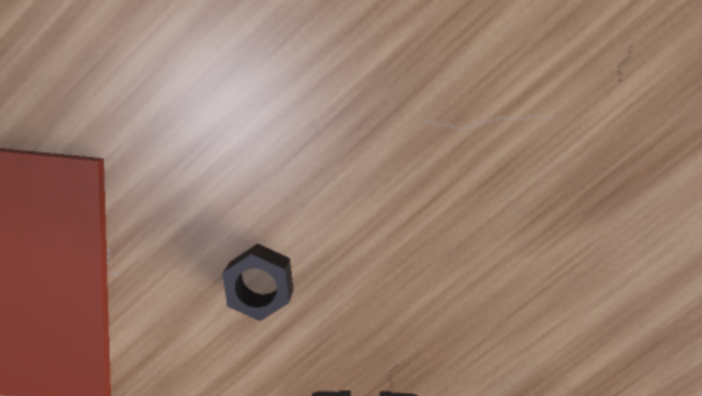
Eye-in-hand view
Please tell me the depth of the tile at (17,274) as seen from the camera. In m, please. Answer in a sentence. Its depth is about 0.140 m.
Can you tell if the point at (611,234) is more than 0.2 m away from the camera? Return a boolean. false
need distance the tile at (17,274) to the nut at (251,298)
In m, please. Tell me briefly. Roughly 0.049 m in a straight line.
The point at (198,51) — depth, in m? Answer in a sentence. That's 0.128 m.
